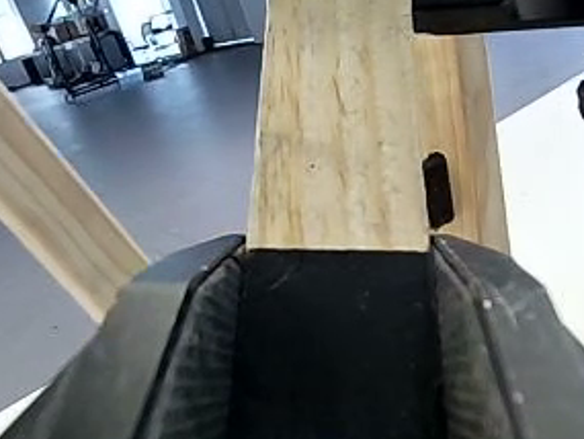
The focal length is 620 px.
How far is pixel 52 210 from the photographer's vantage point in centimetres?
15.9

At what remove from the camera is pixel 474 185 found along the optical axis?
0.783 feet

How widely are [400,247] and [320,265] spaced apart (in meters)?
0.013

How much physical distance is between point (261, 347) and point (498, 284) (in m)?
0.034

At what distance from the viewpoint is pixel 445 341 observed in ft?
0.269

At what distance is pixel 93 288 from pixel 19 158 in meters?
0.037

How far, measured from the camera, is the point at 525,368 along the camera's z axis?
5.8 centimetres

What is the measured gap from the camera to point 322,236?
0.319 feet

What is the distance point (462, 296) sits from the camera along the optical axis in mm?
74

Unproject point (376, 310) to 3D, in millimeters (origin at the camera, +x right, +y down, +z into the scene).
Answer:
(12, 13, 88)

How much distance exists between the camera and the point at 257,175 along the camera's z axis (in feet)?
0.349

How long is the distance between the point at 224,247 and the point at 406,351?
30 millimetres

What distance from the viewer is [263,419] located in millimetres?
82

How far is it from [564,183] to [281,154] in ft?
1.545

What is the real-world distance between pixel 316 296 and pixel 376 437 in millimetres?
22

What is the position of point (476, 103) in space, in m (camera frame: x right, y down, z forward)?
(0.071, -0.045, 0.232)

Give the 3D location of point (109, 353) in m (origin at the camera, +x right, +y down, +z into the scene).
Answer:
(-0.018, 0.014, 0.065)

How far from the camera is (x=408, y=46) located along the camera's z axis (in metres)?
0.114
